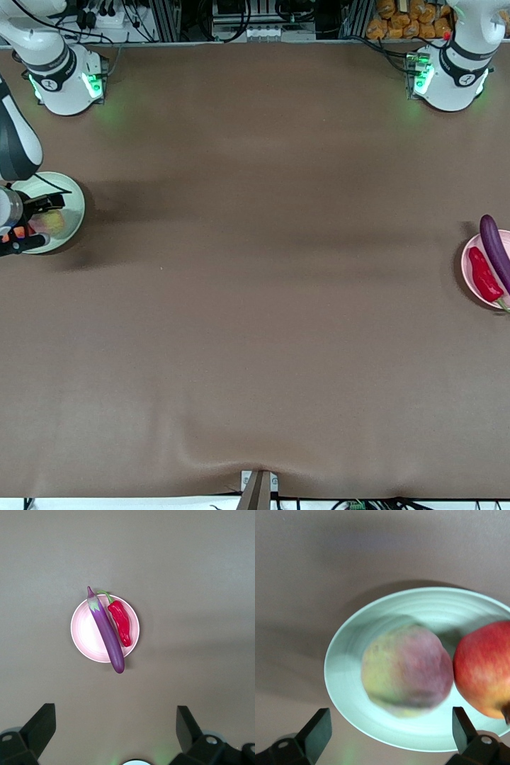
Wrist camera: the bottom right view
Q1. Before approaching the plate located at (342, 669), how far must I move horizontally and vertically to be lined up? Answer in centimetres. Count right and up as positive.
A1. [-6, +2]

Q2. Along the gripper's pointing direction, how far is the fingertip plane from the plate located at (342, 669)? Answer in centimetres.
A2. 6

